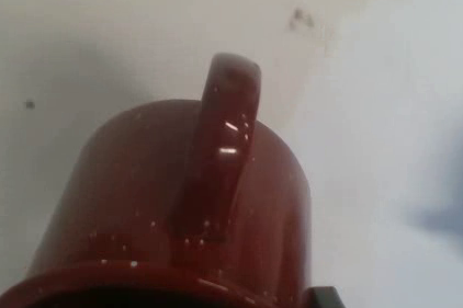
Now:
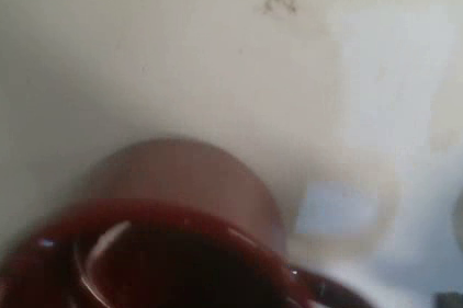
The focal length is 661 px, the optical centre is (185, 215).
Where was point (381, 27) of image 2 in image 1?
[381, 24]
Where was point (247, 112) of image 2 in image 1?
[289, 108]
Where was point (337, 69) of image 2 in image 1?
[353, 62]
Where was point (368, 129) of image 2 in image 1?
[387, 105]
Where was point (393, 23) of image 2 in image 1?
[390, 19]
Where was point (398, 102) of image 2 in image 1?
[407, 79]
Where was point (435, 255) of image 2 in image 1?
out of view
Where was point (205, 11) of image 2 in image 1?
[244, 37]
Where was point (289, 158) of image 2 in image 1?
[328, 139]
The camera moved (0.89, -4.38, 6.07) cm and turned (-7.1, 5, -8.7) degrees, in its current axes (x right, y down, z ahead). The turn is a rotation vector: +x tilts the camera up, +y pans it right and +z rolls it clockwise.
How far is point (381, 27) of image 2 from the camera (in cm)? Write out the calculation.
Match in image 1: (381, 24)
Lens distortion: small
Corrected for the turn = (381, 24) rotated by (7.1, -5, 8.7) degrees = (360, -34)
Shift in y = -34 - 27 = -61 px
Pixels from centre = -34 - 215 = -249 px
Depth = (focal length * move down - pixels from centre * move ahead) / shift = (661 * (-4.38) - (-249) * 6.07) / (-61) = (-2895.18 - (-1511.43)) / (-61) = -1383.75 / (-61) = 22.7 cm
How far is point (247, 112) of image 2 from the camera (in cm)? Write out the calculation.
Match in image 1: (289, 108)
Lens distortion: small
Corrected for the turn = (289, 108) rotated by (7.1, -5, 8.7) degrees = (254, 37)
Shift in y = 37 - 112 = -75 px
Pixels from centre = 37 - 215 = -178 px
Depth = (focal length * move down - pixels from centre * move ahead) / shift = (661 * (-4.38) - (-178) * 6.07) / (-75) = (-2895.18 - (-1080.46)) / (-75) = -1814.72 / (-75) = 24.2 cm
